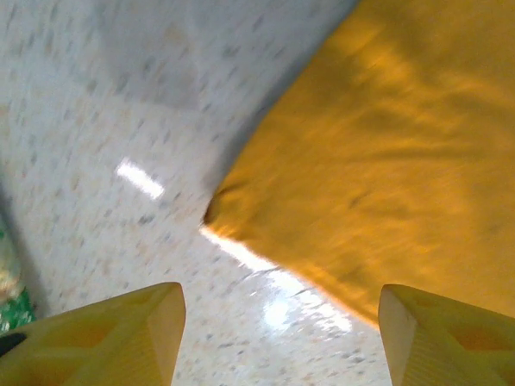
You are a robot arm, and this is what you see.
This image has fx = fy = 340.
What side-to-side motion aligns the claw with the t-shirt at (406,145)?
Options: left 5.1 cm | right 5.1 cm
right 5.1 cm
